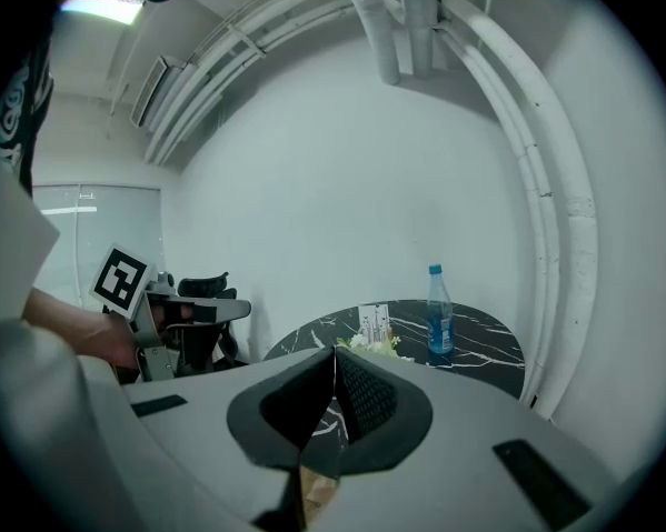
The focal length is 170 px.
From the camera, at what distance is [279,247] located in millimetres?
1142

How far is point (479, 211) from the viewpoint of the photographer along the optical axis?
2.076ft

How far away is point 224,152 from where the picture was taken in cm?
134.0

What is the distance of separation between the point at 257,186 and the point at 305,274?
2.622 feet

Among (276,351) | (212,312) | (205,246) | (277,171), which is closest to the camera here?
(212,312)

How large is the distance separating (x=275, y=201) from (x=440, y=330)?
1.190 metres

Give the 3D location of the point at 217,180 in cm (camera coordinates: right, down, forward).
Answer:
(-117.2, -87.0, 140.9)

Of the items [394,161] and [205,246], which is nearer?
[394,161]

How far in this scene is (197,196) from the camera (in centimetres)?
161.7

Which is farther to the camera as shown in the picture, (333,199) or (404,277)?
(333,199)

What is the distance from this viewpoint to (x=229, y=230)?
1.372 metres

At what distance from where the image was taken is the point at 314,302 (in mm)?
1075

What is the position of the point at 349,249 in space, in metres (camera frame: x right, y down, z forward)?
(0.093, -0.094, 0.933)

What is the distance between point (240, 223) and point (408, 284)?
134.0cm

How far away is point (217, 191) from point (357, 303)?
5.531 feet

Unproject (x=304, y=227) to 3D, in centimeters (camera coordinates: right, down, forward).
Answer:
(-18.3, -24.6, 104.0)

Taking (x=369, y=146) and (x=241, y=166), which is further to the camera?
(x=241, y=166)

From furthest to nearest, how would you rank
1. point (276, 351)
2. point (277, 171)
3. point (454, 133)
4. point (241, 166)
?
1. point (241, 166)
2. point (277, 171)
3. point (454, 133)
4. point (276, 351)

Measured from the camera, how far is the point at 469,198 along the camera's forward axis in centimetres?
64.5

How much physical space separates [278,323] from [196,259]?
56.85 inches

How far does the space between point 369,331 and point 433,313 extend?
0.193 m

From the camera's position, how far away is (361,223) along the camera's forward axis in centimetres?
88.8

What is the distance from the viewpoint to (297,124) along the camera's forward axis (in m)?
0.976
